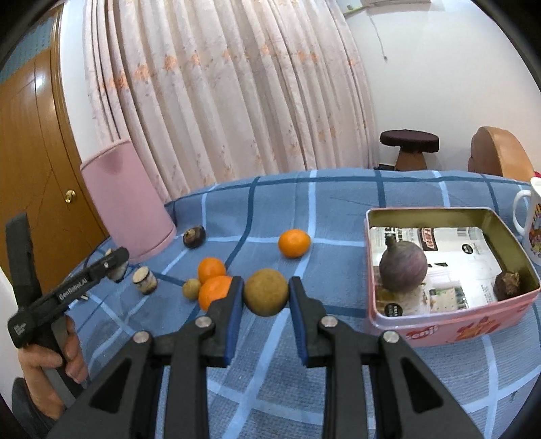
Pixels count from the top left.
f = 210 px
* **the small brown round fruit near (265,290) width (real):** 1.0 in
* **farther object (the large purple round fruit near (402,264) | the small brown round fruit near (265,290)):** the large purple round fruit
* **direct distance the small brown round fruit near (265,290)–the large purple round fruit near (402,264):** 4.9 in
